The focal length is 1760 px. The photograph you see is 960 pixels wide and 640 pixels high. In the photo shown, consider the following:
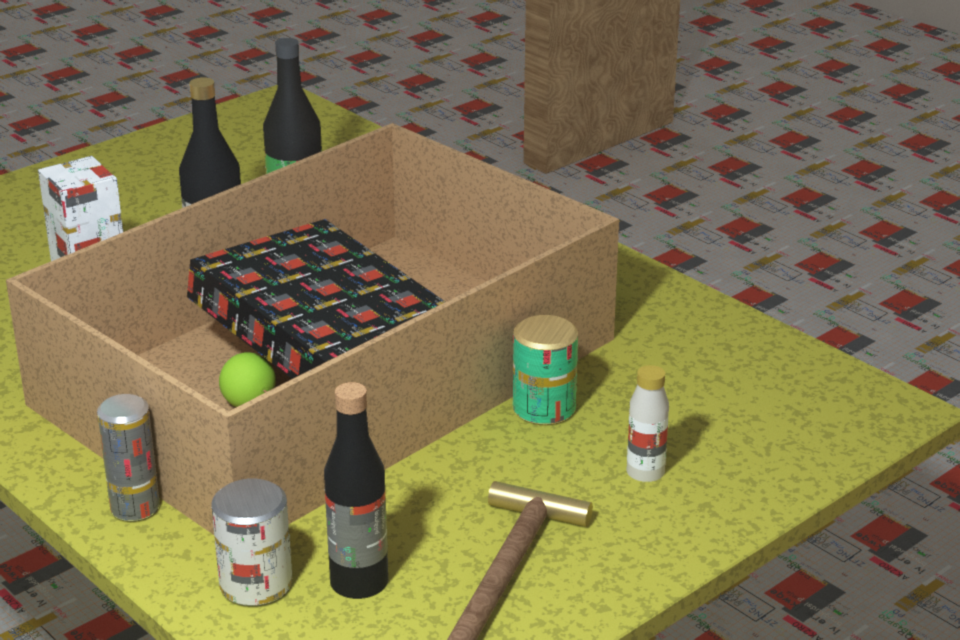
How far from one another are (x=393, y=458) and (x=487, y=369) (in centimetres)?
15.9

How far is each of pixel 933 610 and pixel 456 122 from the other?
80.07 inches

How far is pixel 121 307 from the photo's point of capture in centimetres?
212.9

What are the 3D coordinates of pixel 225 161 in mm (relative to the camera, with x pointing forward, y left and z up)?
(2189, 316, 197)

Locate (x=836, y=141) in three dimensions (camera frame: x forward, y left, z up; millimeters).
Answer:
(4327, -875, 438)

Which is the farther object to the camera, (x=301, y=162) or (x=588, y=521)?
(x=301, y=162)

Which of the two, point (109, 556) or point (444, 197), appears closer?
point (109, 556)

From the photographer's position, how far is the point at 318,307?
6.666ft

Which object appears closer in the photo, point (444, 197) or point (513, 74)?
point (444, 197)

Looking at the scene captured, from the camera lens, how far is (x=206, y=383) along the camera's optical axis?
2121mm

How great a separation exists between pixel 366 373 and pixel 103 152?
967 millimetres

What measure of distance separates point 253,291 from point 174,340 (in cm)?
21.5

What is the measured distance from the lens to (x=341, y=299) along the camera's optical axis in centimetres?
205.5

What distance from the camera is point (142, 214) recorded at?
250.9 cm

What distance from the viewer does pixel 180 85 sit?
4.627 meters

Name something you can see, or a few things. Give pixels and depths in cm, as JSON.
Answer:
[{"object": "bottle", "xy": [648, 426], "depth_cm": 191.6}]

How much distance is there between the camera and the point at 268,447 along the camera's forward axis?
71.63 inches

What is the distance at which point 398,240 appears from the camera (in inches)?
95.85
